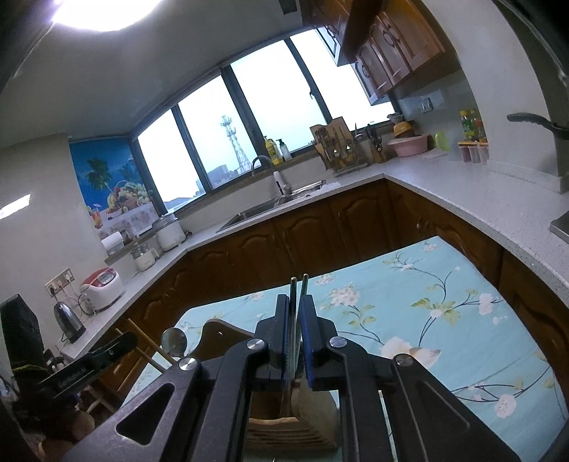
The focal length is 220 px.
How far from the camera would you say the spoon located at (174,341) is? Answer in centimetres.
Approx. 20.6 cm.

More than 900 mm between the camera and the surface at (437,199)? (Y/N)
N.

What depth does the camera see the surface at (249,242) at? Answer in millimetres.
Approx. 1394 mm.

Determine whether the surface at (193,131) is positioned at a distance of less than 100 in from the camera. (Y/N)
Y.

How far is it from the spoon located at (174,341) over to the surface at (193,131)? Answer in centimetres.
Approx. 221.2 cm.

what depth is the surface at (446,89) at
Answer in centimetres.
Approx. 75.4 cm.

